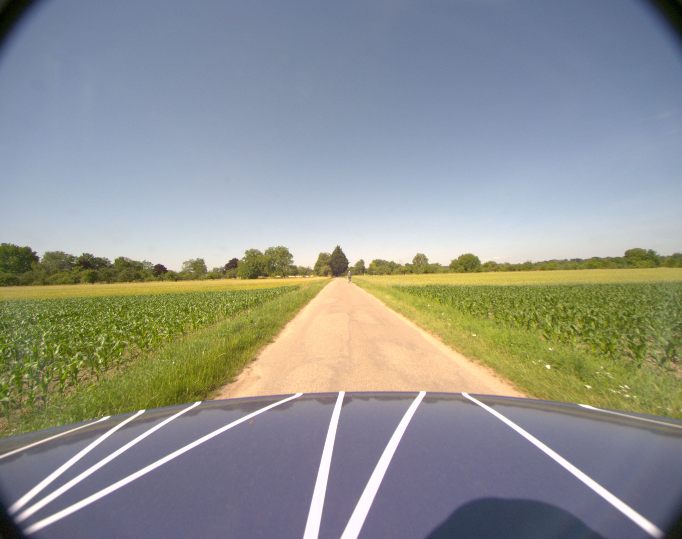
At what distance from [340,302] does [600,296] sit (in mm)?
15987

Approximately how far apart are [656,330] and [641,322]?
1.16m

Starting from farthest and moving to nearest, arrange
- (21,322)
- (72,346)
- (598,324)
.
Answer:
(21,322) > (598,324) > (72,346)

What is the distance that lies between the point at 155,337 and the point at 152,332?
0.54ft

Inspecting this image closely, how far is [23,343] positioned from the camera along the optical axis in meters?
7.05

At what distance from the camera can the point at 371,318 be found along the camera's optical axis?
27.4 feet

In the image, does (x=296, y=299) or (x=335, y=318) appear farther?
(x=296, y=299)

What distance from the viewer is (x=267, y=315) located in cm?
830

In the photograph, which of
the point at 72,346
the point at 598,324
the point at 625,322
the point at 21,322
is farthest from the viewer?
the point at 21,322

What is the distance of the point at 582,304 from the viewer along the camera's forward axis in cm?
1193

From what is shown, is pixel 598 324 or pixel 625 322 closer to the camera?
pixel 625 322

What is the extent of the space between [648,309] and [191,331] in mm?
19196

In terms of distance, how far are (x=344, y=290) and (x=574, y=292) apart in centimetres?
1740

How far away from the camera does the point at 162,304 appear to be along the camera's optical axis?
14913mm

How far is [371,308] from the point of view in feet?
35.7

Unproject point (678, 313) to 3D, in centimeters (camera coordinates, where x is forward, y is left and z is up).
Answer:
(1049, -1471, -178)

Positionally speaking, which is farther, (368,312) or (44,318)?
(44,318)

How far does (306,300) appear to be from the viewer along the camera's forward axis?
13.2 metres

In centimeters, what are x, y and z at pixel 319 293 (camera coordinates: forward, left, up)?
(1872, 177, -168)

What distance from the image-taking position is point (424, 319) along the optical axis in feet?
25.0

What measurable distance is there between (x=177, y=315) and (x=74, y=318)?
5466mm

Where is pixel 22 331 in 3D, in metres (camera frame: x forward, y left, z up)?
(9.35, 12.48, -2.32)

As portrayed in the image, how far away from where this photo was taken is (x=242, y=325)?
23.1 ft
